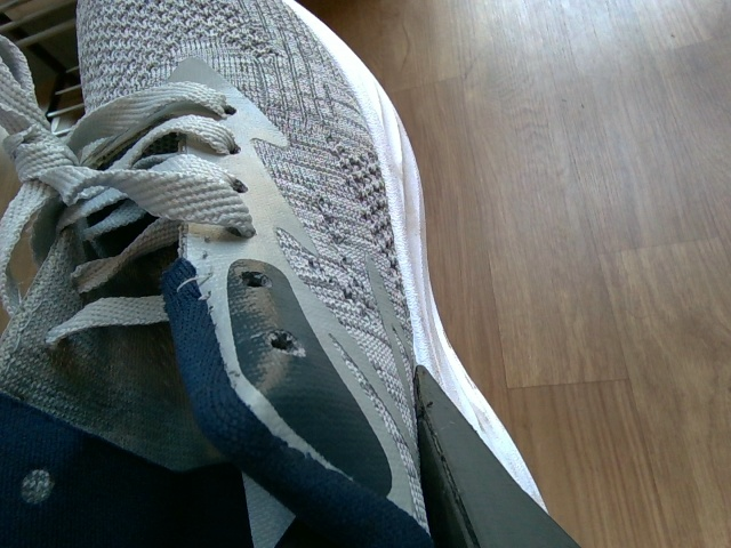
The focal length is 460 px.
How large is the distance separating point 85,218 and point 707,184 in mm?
568

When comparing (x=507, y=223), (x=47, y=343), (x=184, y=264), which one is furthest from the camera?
(x=507, y=223)

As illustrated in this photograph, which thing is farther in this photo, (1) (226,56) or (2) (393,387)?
(1) (226,56)

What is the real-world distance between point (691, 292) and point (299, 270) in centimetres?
49.0

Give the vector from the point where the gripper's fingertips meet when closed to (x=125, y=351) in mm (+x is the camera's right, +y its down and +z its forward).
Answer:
(-64, -6, 5)

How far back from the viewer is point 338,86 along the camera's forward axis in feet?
0.415

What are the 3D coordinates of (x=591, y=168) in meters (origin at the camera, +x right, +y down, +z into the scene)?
(0.256, -0.126, 0.513)

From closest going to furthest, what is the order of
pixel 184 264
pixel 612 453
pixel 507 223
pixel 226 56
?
pixel 184 264 → pixel 226 56 → pixel 612 453 → pixel 507 223

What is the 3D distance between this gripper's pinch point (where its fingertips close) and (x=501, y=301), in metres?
0.416

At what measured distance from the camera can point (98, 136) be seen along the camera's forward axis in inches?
3.94

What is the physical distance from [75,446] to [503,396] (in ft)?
1.406

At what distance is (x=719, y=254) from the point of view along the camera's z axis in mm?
445

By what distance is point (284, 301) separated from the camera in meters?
0.068

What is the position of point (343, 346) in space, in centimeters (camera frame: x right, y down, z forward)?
(-0.4, 1.1, 7.2)

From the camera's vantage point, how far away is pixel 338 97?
0.124 m

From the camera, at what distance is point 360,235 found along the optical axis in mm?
100

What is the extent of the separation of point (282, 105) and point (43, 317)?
71 millimetres

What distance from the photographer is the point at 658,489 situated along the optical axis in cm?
39.3

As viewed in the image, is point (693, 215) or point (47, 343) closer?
point (47, 343)

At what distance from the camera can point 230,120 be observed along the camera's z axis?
0.100m

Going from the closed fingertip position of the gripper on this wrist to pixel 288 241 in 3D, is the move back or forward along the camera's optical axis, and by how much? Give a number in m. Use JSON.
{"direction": "back", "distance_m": 0.021}

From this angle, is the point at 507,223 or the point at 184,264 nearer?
the point at 184,264

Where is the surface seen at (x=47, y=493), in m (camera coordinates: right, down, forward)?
(-0.060, 0.041, 0.085)

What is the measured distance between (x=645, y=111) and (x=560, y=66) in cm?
11.8

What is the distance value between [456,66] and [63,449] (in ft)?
2.105

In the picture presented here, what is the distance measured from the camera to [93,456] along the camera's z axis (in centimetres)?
9.7

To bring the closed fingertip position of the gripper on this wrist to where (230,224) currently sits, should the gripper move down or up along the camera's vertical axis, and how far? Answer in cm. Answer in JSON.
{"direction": "up", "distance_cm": 3.1}
